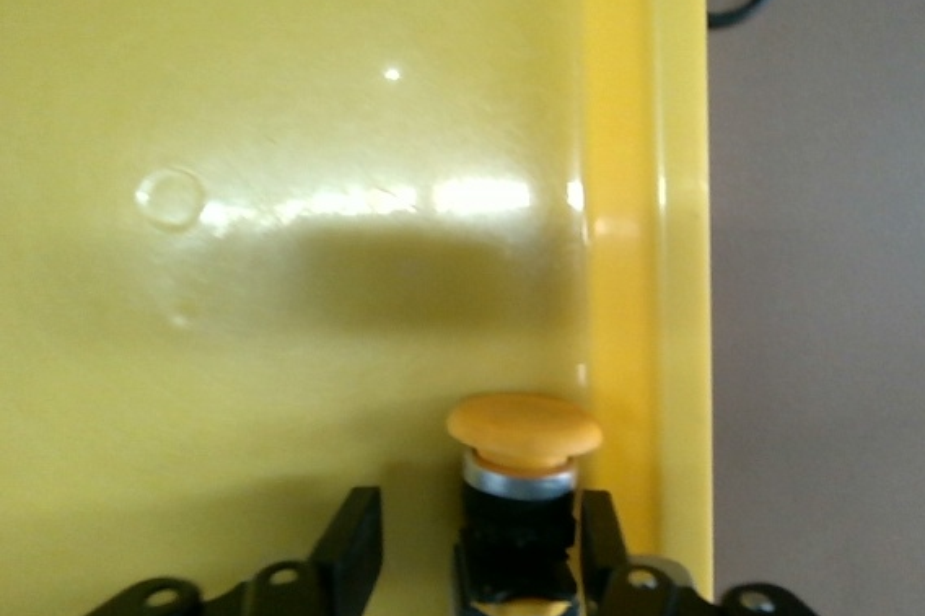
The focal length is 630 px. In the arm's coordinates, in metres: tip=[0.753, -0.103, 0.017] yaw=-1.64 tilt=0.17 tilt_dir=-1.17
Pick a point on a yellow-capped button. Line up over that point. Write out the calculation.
Yellow-capped button: at (518, 465)
Spot straight below the gripper: (483, 525)
Gap right in the picture ≈ 0.008 m
Gap up in the picture ≈ 0.019 m
Picture right, in the arm's axes = (cos(yaw), sin(yaw)) = (cos(-1.64), sin(-1.64)) = (-0.069, -0.998)
Picture up, in the arm's axes = (-sin(yaw), cos(yaw)) = (0.998, -0.069)
Move = gap right × picture right + gap up × picture up = 0.008 × (-0.069, -0.998) + 0.019 × (0.998, -0.069) = (0.018, -0.009) m
Goal = tip + move = (0.753, -0.103) + (0.018, -0.009) = (0.771, -0.112) m
Distance to move = √(0.018² + (-0.009)²) = 0.02012 m
Already lined up (within 0.02 m)? 0.02012 ≥ 0.02, so no
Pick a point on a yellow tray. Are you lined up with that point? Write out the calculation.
Yellow tray: at (326, 98)
Spot straight below the gripper: (483, 525)
Gap right in the picture ≈ -0.038 m
Gap up in the picture ≈ 0.112 m
Picture right, in the arm's axes = (cos(yaw), sin(yaw)) = (cos(-1.64), sin(-1.64)) = (-0.069, -0.998)
Picture up, in the arm's axes = (-sin(yaw), cos(yaw)) = (0.998, -0.069)
Move = gap right × picture right + gap up × picture up = -0.038 × (-0.069, -0.998) + 0.112 × (0.998, -0.069) = (0.114, 0.030) m
Goal = tip + move = (0.753, -0.103) + (0.114, 0.030) = (0.867, -0.073) m
Distance to move = √(0.114² + 0.030²) = 0.118 m
Lined up (within 0.02 m)? 0.118 ≥ 0.02, so no
